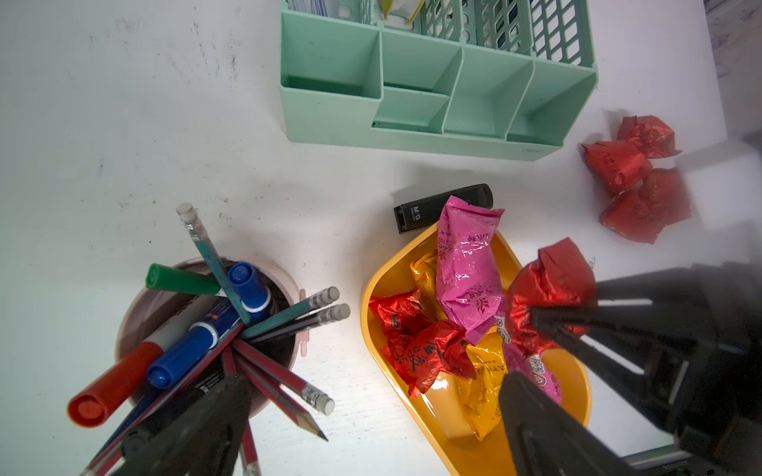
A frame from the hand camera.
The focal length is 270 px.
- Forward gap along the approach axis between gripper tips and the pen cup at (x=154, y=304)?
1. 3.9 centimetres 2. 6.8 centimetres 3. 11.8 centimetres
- 2.
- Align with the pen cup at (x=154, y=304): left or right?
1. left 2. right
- 1.
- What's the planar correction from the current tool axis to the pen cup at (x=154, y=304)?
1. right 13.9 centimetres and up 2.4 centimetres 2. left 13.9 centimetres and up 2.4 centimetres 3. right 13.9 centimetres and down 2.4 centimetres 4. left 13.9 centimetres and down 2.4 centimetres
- 4.
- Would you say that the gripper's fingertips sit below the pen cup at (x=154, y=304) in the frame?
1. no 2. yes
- 2.
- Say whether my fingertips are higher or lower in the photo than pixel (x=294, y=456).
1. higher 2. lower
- 1.
